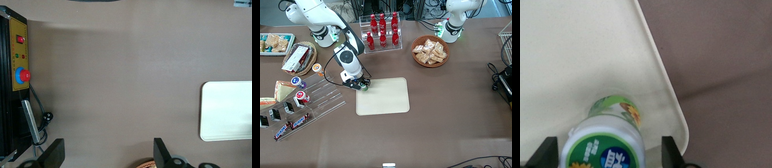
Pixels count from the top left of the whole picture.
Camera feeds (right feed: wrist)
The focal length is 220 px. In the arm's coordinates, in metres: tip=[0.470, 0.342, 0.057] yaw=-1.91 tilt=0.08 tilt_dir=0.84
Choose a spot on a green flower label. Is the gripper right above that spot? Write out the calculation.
Green flower label: pixel (604, 162)
Spot straight below the gripper: (611, 142)
Gap right in the image ≈ -0.002 m
Gap up in the image ≈ -0.004 m
Image right, in the arm's axes = (cos(yaw), sin(yaw)) = (cos(-1.91), sin(-1.91)) = (-0.333, -0.943)
Image up, in the arm's axes = (-sin(yaw), cos(yaw)) = (0.943, -0.333)
Move = gap right × image right + gap up × image up = -0.002 × (-0.333, -0.943) + (-0.004) × (0.943, -0.333) = (-0.003, 0.003) m
New position = tip + move = (0.470, 0.342) + (-0.003, 0.003) = (0.467, 0.345) m
Length of the move = √((-0.003)² + 0.003²) = 0.004 m
Lined up (within 0.02 m)? 0.004 < 0.02, so yes
